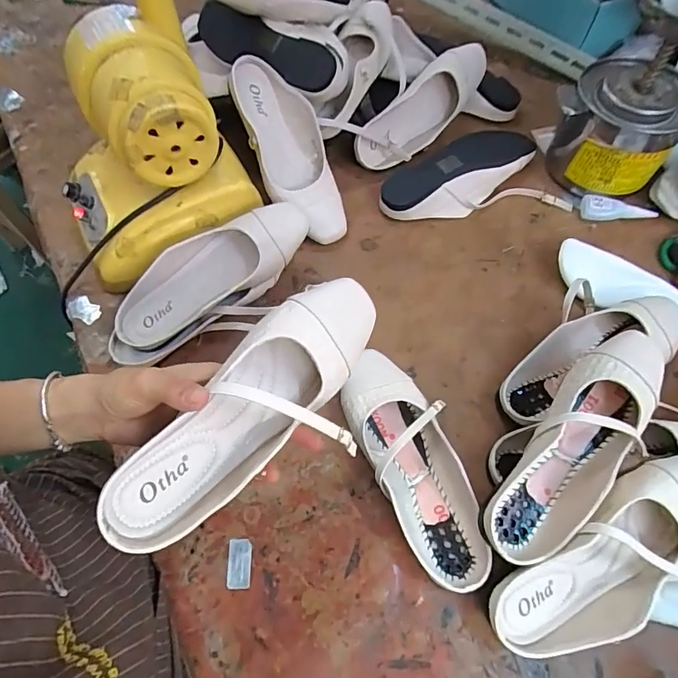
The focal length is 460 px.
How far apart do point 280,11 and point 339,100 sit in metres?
0.122

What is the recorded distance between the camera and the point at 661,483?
37.0 centimetres

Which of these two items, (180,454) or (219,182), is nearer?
(180,454)

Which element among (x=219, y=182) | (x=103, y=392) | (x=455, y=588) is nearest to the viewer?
(x=103, y=392)

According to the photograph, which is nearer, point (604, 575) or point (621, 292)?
point (604, 575)

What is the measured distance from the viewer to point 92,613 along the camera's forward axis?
28.5cm

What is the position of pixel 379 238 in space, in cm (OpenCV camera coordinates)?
(5.1, -12.8, 57.9)

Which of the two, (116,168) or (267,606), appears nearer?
(267,606)

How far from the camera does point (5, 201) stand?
111.2cm

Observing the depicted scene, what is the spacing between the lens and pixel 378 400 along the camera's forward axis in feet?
1.434

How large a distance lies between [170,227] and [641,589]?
0.564 metres

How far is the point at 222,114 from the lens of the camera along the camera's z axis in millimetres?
577

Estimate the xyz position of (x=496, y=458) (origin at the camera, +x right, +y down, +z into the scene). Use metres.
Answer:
(0.154, 0.116, 0.444)

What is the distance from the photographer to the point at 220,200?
516 millimetres

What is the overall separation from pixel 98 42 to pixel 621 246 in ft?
2.079

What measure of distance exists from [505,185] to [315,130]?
25.7 centimetres

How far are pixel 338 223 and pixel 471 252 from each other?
16.8cm

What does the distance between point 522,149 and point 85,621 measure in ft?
2.163

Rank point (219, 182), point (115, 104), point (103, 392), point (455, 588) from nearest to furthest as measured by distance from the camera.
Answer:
point (103, 392), point (455, 588), point (115, 104), point (219, 182)

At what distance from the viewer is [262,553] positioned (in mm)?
416

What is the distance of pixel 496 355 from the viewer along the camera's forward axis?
0.507m

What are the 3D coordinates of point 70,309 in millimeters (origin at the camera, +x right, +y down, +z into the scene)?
(-318, -35, 540)

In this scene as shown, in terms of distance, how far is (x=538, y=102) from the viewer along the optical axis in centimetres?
64.5
